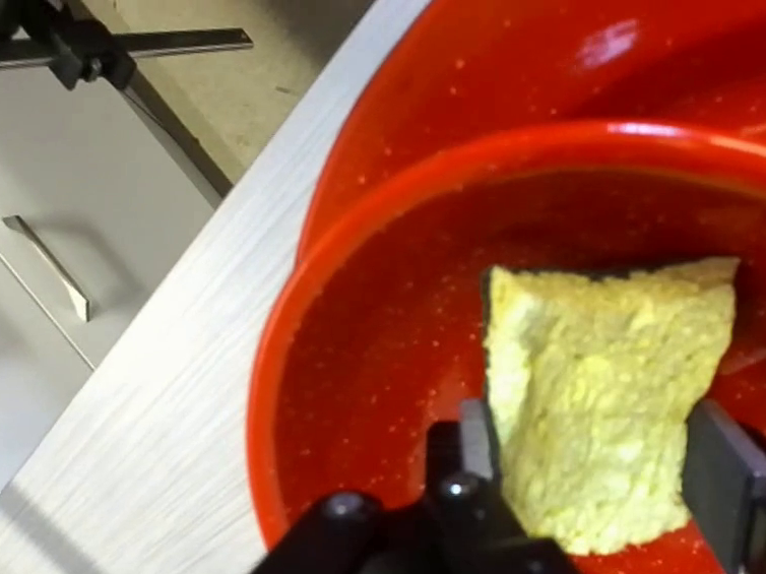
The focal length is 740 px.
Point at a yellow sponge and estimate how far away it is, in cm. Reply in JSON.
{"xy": [620, 344], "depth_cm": 15.5}
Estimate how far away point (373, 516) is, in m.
0.118
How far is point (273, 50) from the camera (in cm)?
124.9
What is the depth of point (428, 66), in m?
0.147
